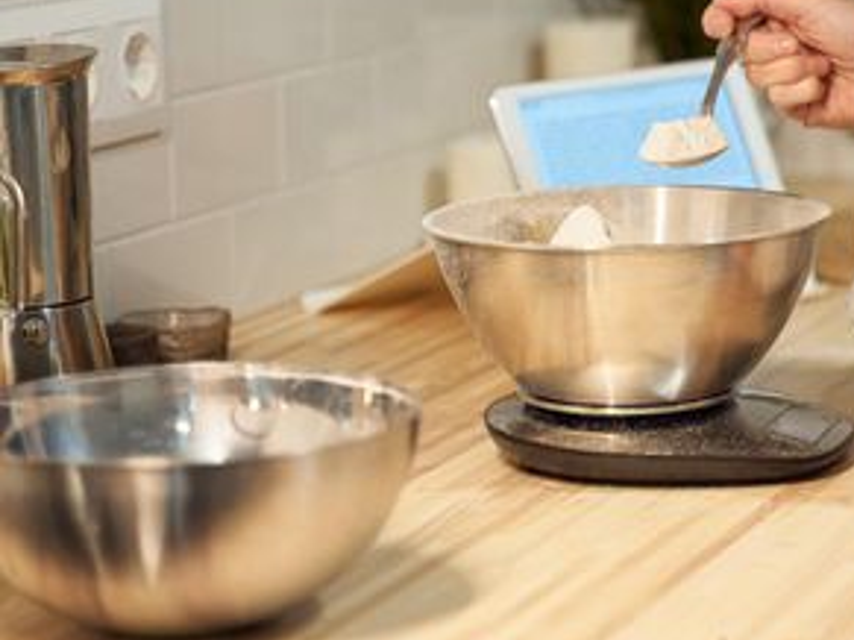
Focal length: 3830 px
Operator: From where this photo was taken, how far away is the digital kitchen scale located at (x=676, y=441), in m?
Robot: 2.305 m.
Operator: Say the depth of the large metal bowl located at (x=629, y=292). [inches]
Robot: 89.7 in.
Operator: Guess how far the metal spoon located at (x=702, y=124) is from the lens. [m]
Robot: 2.512 m.
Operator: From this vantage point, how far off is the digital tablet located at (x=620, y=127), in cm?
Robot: 273.9 cm.
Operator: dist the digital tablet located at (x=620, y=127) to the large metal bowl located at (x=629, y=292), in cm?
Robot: 47.2 cm.
